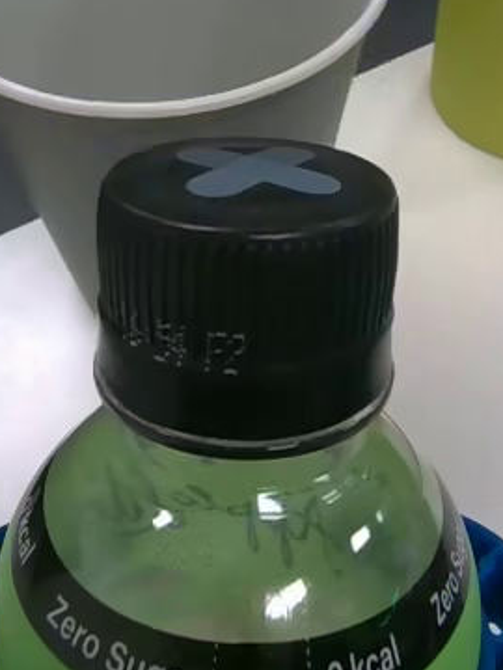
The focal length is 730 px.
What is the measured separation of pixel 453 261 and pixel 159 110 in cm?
30.2

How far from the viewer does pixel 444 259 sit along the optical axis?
19.87 inches

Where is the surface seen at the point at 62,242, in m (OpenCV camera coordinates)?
(-0.102, -0.050, 0.390)

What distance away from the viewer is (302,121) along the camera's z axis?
0.980 ft

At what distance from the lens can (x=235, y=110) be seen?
265mm

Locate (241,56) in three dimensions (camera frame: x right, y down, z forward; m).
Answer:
(-0.007, -0.178, 0.455)

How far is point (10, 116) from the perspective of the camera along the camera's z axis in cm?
28.1

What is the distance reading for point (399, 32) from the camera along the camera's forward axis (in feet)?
5.78

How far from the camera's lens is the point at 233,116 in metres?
0.27

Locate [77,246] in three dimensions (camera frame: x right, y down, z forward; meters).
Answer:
(-0.091, -0.046, 0.377)

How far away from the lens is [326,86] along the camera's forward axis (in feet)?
0.95

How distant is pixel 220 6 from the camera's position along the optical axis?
43.1 cm

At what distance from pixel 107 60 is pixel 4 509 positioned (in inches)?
10.89

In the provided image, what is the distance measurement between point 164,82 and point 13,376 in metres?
0.22

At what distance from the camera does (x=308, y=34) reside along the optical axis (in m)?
0.41
